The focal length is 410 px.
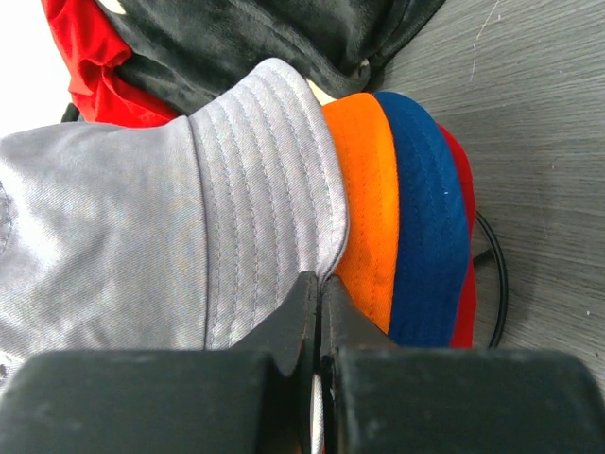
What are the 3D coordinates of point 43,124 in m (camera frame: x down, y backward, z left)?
(-0.179, -0.738, 0.451)

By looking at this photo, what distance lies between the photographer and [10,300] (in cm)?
13.5

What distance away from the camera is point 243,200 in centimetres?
14.5

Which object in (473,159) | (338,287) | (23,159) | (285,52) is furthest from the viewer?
(285,52)

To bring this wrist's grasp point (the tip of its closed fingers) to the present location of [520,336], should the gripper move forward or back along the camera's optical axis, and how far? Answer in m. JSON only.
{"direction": "forward", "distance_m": 0.080}

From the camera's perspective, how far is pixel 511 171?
0.25 metres

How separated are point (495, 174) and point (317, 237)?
0.17 metres

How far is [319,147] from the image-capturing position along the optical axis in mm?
146

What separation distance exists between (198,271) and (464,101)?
24.4cm

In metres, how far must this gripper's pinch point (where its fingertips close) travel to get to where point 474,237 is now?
0.17

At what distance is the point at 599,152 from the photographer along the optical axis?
201 millimetres

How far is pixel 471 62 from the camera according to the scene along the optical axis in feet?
0.96

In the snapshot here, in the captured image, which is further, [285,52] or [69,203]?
[285,52]

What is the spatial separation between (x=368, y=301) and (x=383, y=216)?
29 mm

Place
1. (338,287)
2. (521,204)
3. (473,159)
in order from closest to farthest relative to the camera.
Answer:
(338,287) → (521,204) → (473,159)

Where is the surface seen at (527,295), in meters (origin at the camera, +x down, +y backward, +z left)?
(0.040, -0.229, -0.131)

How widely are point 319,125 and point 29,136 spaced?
11.2cm

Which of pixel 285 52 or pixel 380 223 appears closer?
pixel 380 223

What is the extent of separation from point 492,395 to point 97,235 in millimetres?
139

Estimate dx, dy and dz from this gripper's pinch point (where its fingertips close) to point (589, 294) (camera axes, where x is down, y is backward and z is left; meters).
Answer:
(0.014, -0.047, -0.139)

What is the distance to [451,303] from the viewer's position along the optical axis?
14.0 centimetres

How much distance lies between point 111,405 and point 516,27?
1.017 feet

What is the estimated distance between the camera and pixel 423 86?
1.123 feet

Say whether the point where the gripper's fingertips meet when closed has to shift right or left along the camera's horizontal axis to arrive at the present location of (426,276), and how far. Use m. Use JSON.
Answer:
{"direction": "right", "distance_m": 0.037}

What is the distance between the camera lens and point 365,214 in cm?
14.1

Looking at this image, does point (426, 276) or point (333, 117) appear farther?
point (333, 117)

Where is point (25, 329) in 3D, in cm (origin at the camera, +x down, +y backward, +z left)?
(3.3, -13.5, 8.9)
